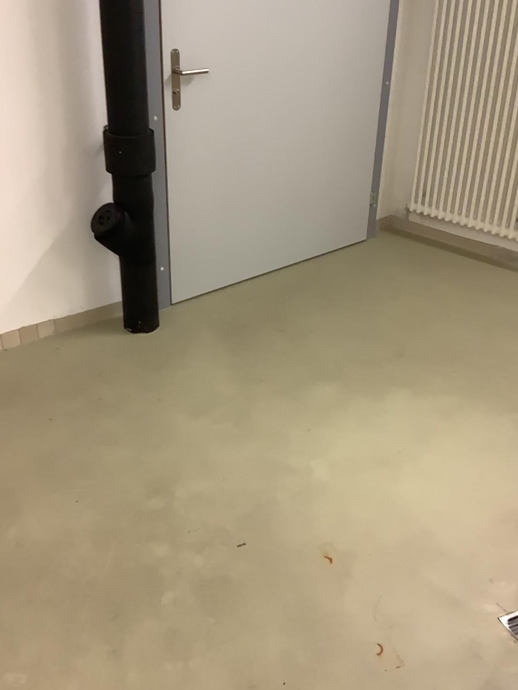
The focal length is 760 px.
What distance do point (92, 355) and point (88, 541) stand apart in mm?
1046

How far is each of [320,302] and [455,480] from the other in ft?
4.31

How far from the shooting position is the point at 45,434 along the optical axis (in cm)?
256

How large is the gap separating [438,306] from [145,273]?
1.36 m

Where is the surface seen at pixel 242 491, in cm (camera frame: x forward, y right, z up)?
(234, -5, -45)

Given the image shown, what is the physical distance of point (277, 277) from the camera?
3.74 metres

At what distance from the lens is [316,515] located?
225cm

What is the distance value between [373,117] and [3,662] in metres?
3.23

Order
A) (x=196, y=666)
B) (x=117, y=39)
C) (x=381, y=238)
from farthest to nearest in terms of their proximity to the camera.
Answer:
(x=381, y=238) → (x=117, y=39) → (x=196, y=666)

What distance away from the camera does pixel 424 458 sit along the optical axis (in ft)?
8.22

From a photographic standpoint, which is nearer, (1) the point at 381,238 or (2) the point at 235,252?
(2) the point at 235,252

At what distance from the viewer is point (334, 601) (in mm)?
1966

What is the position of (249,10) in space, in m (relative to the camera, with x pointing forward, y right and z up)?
(3.13, -0.04, 1.39)

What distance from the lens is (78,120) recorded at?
9.46ft

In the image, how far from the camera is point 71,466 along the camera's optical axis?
7.93 ft

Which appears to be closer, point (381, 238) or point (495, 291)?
point (495, 291)

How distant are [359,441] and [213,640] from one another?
3.09 feet

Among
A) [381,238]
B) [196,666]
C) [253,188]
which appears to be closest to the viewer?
[196,666]

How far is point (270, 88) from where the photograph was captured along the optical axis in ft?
11.1

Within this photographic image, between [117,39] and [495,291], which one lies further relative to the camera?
[495,291]

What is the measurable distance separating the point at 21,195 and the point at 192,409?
104 cm

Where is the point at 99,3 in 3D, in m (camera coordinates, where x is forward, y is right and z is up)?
(2.70, -0.57, 1.23)

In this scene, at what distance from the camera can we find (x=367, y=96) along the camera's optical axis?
3.82 metres
